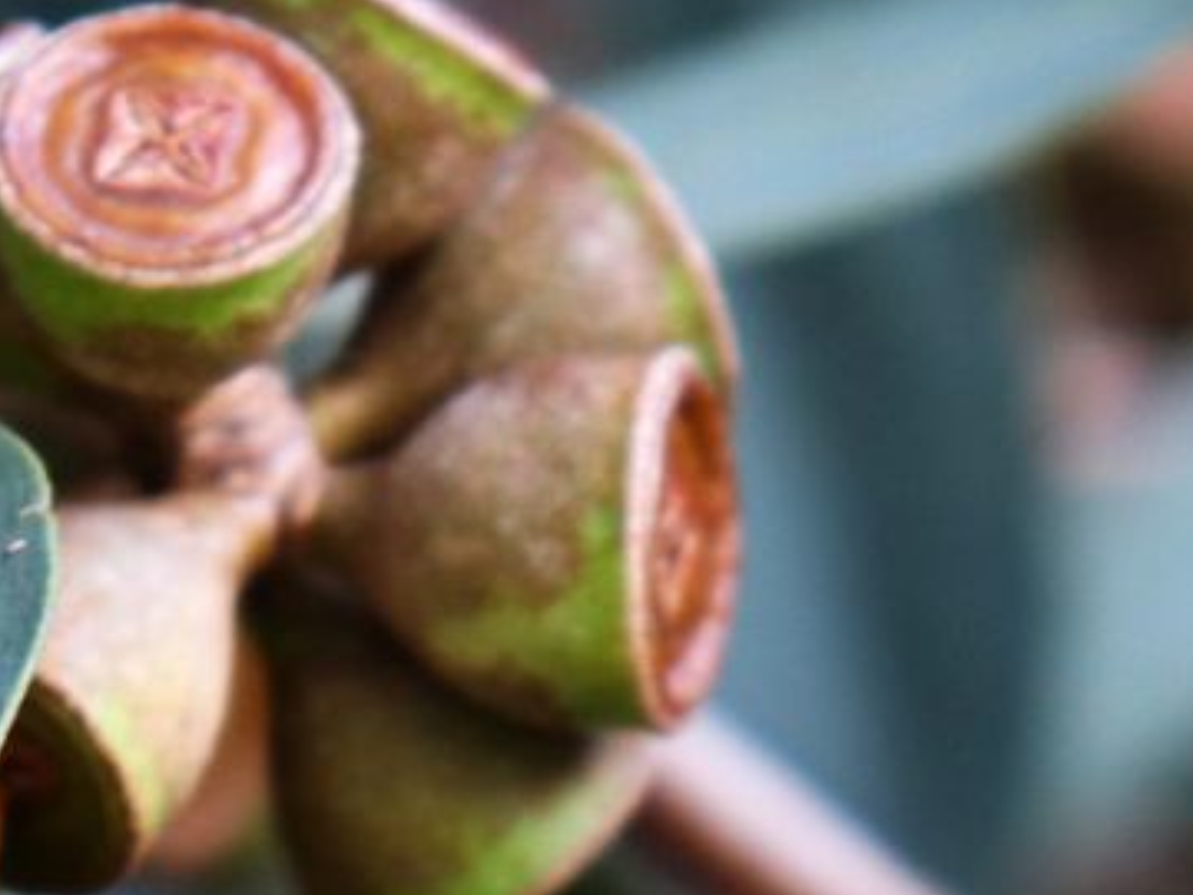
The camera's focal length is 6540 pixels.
**Before the grasp: does the green and brown capsule seen at 555,538 fit within a 30 mm grip aperture? (yes/no)**
Yes.

